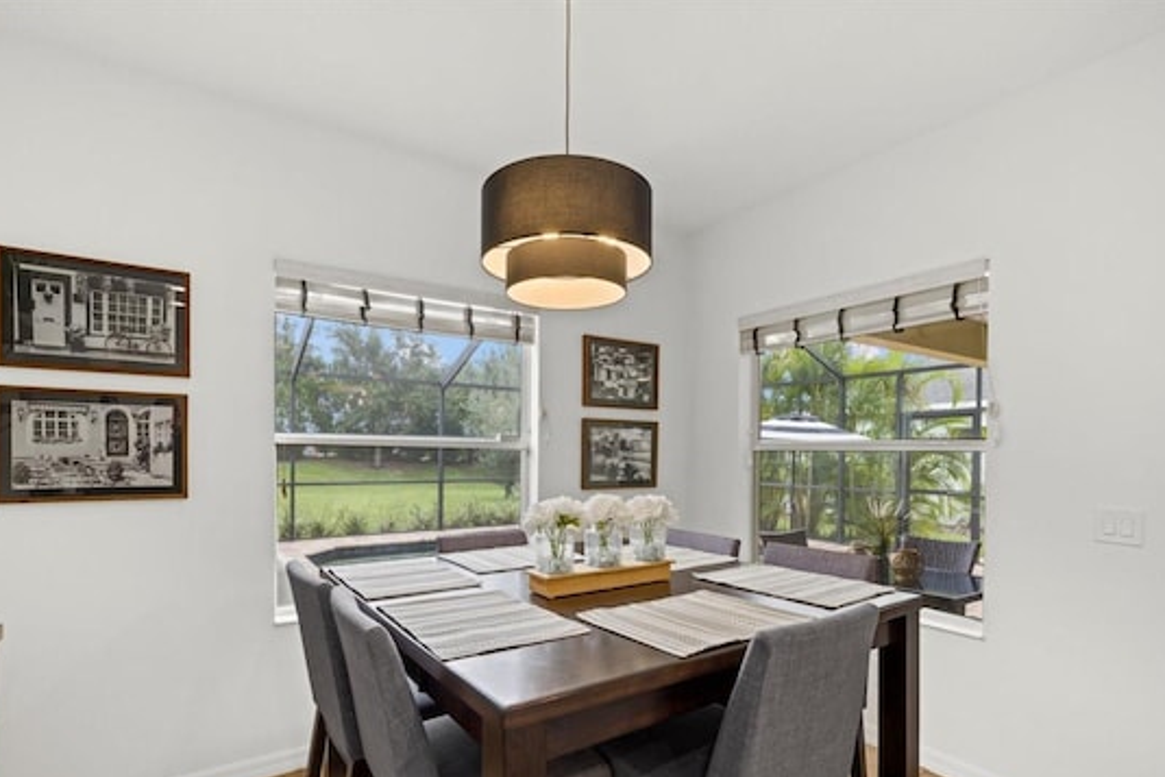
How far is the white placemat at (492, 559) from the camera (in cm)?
219.7
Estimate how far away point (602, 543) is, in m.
1.875
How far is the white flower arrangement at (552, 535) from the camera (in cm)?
179.1
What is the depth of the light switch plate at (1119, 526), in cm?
205.1
